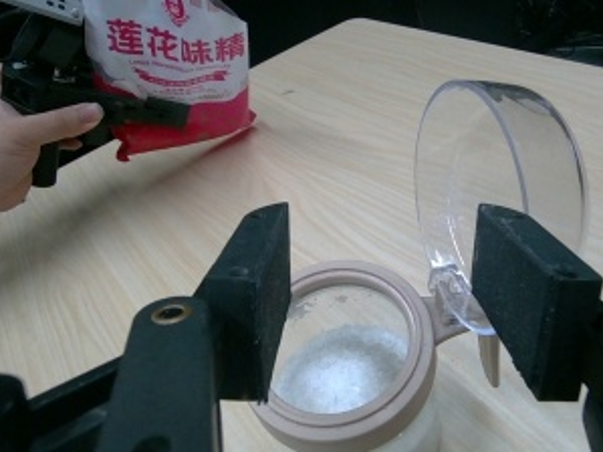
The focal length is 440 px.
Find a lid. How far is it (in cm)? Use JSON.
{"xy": [476, 116], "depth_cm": 14.6}
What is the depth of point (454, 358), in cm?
25.5
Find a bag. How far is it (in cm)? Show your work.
Location: (166, 43)
Edge pixels: (93, 65), (247, 36)
Span in pixels = sqrt((247 - 93)**2 + (65 - 36)**2) = 157 px
Actual span ~ 12.8 cm
Distance = focal length * actual span / span in pixels = 440 * 12.8 / 157 = 35.9 cm
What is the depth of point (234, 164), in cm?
44.4
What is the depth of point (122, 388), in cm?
5.3
